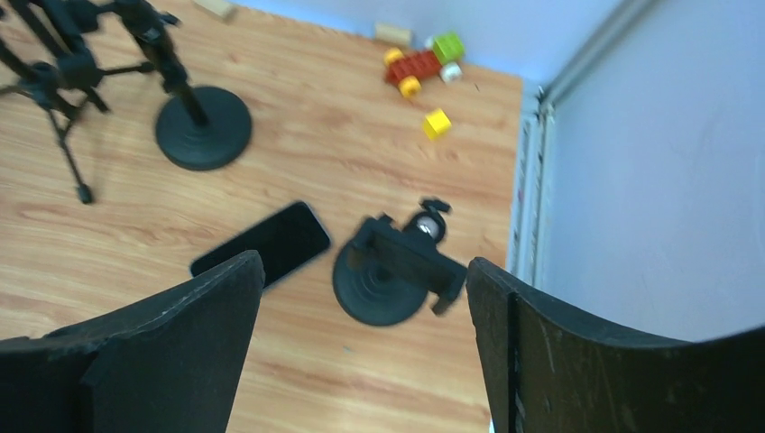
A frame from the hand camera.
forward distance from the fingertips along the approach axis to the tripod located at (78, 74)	14 cm
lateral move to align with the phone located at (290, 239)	9 cm to the left
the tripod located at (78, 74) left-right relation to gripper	left
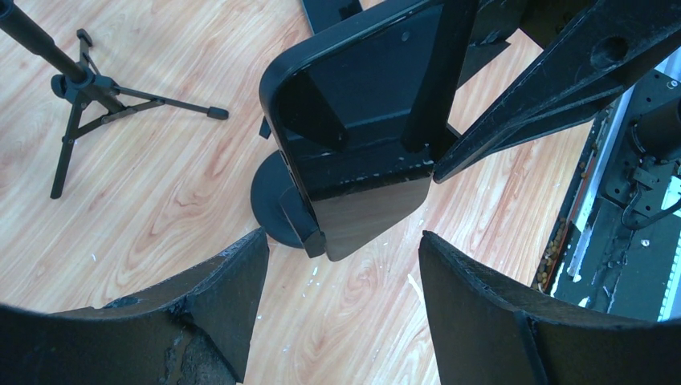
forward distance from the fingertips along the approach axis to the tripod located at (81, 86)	18 cm
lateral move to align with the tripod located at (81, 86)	23 cm to the left
